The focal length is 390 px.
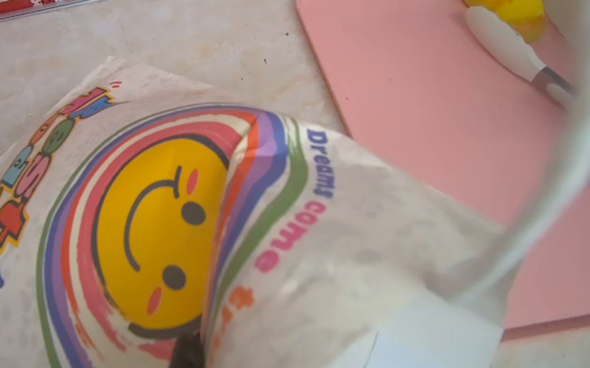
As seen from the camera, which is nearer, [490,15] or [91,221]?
[91,221]

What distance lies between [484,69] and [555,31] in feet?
0.320

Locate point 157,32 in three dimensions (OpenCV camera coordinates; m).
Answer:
(-0.166, -0.173, 0.433)

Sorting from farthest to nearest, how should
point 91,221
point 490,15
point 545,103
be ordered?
point 490,15
point 545,103
point 91,221

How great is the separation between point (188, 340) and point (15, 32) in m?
0.513

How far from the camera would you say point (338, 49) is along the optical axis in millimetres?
431

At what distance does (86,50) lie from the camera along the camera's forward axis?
41.0 cm

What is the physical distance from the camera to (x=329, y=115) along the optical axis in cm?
39.0

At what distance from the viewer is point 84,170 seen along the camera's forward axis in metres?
0.149

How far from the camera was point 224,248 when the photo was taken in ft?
0.319

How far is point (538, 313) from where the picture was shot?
0.323 m

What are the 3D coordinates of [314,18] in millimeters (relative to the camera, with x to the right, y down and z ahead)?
(21, -182, 454)

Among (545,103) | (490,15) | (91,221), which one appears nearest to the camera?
(91,221)

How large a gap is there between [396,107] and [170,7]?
0.961 ft

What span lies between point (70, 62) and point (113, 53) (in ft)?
0.171

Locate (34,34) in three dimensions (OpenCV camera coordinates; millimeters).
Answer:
(-329, -177, 418)

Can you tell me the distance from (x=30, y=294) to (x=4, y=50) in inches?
16.39

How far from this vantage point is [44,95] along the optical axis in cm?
37.5

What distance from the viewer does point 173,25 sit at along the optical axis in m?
0.441

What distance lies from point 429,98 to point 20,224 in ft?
1.200

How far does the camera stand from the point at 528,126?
40.1 cm

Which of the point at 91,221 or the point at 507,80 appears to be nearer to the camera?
the point at 91,221
